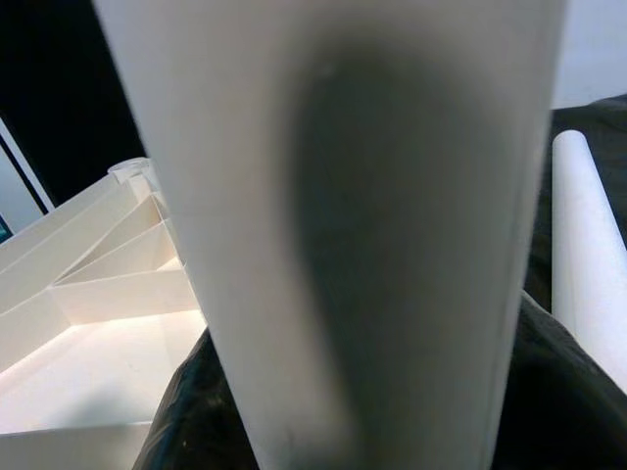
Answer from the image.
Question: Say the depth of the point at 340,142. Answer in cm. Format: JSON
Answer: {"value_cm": 4.4}

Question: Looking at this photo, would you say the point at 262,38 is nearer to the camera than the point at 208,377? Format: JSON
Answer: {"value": true}

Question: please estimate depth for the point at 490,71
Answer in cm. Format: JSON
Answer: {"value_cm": 4.3}

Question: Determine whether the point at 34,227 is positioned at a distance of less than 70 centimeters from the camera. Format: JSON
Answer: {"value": true}

